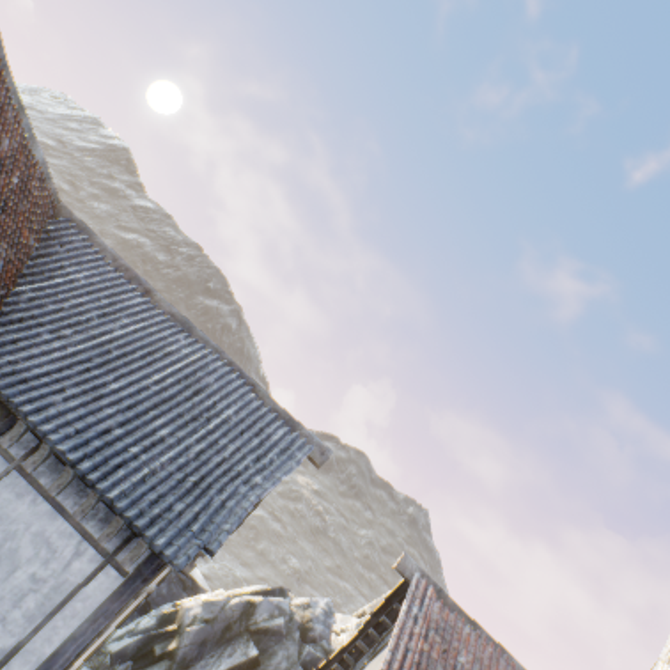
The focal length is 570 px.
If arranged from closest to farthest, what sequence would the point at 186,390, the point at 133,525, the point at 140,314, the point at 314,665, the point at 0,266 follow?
the point at 133,525 < the point at 0,266 < the point at 186,390 < the point at 140,314 < the point at 314,665

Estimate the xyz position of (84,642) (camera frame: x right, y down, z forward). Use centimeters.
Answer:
(-328, 411, 891)

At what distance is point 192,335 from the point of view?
1224 centimetres

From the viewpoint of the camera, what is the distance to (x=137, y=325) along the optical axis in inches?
457

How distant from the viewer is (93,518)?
9.45 metres

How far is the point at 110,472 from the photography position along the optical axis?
9.00 metres

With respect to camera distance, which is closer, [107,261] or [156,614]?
[107,261]

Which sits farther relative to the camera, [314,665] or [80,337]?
[314,665]

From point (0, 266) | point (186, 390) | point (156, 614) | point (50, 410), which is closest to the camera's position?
point (50, 410)

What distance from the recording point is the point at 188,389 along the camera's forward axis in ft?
36.5

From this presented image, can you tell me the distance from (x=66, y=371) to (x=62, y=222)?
411cm

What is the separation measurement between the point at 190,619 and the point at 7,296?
1206 cm

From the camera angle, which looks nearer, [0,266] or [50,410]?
[50,410]

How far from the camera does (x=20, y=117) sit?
33.6 ft

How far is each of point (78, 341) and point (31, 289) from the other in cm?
131

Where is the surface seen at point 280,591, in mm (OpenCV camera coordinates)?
(-1505, 8208, 20088)

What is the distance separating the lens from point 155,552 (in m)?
9.37

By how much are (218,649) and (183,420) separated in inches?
411

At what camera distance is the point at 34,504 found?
9.40 m

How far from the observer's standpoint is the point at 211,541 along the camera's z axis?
29.9ft

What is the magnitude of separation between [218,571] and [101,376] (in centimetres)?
4867

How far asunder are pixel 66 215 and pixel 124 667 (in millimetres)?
12476

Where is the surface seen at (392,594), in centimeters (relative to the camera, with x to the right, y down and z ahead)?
(134, 531, 1240)
